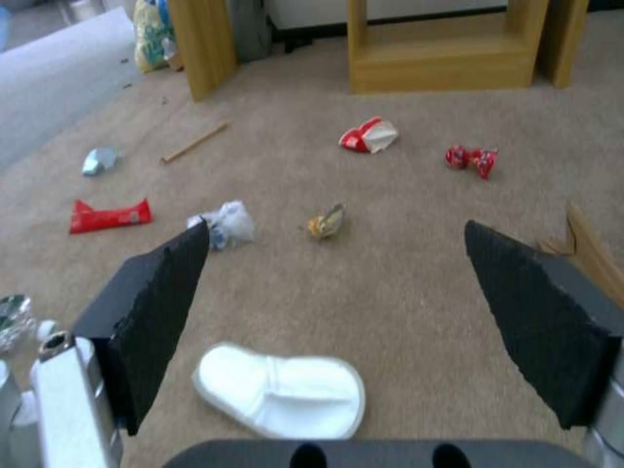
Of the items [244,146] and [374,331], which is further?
[244,146]

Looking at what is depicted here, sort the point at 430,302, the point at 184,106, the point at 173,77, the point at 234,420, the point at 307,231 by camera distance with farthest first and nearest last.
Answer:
the point at 173,77, the point at 184,106, the point at 307,231, the point at 430,302, the point at 234,420

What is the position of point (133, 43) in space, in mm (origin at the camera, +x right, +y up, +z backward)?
(-1389, 1100, -2405)

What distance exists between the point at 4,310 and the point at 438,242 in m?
0.864

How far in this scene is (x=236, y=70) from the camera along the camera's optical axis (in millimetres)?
1567

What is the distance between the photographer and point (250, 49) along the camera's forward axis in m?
1.608

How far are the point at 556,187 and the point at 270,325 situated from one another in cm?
65.2

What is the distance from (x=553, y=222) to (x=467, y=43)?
651 millimetres

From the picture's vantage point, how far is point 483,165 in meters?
0.713

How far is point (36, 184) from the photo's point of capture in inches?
41.88

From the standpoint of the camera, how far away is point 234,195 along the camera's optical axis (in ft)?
2.771

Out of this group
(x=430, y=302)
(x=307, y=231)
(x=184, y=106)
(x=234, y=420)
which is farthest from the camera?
(x=184, y=106)

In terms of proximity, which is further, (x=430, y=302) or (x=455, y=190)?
(x=455, y=190)

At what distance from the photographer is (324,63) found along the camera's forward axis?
1430 millimetres

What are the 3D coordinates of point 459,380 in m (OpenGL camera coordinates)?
(0.212, -0.161, -0.454)

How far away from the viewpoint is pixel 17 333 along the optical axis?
0.591 meters

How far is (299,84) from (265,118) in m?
0.256

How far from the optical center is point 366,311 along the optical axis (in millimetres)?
553

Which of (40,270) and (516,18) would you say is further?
(516,18)

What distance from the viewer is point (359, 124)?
999 mm

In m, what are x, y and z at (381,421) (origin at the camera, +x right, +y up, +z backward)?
(0.095, -0.197, -0.435)

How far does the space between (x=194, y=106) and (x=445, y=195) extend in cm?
107.0

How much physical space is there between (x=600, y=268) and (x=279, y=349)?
0.527 metres
